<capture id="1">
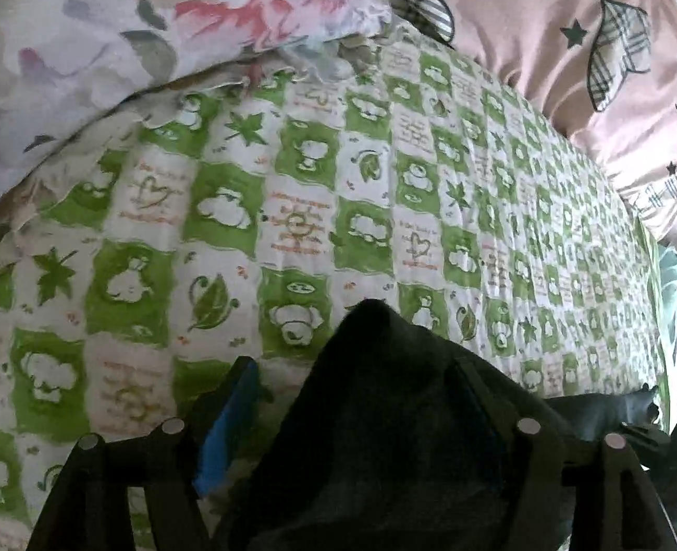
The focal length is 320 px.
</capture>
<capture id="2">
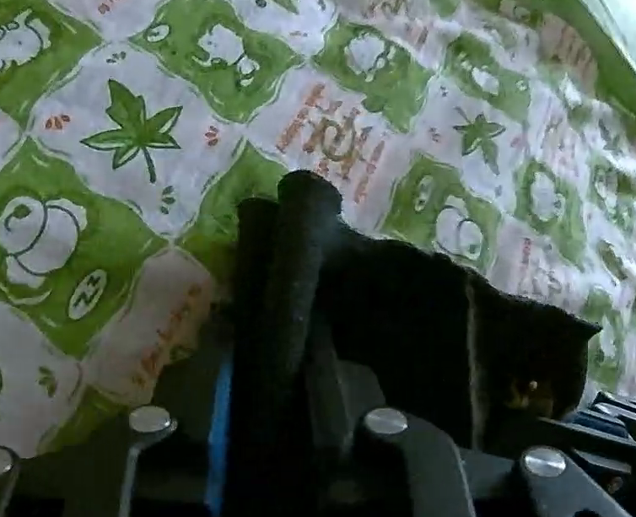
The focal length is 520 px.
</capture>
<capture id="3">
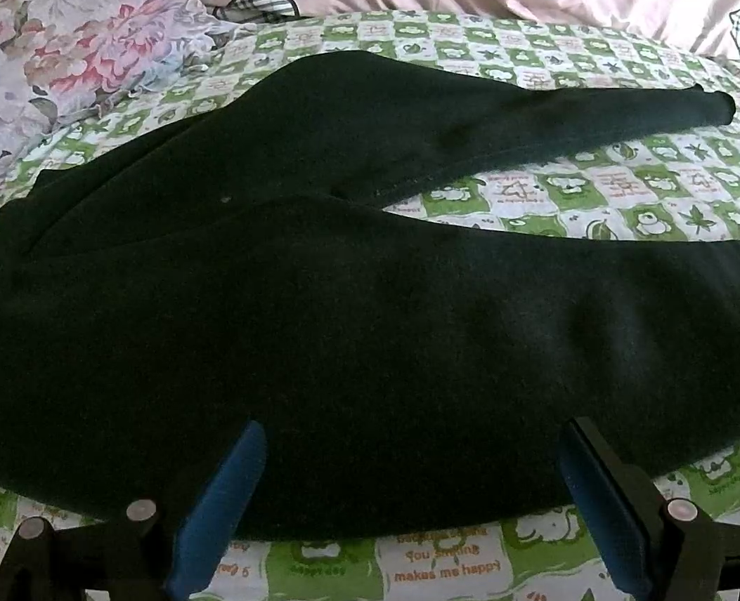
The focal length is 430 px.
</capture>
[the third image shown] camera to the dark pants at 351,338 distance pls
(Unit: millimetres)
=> 162 millimeters
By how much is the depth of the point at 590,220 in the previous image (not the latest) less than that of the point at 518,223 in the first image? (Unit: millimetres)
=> 56 millimeters
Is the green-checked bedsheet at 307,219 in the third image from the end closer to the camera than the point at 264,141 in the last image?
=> Yes
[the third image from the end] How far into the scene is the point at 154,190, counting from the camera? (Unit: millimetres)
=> 131 millimeters
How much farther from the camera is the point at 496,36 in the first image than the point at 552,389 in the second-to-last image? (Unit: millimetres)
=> 129 millimeters
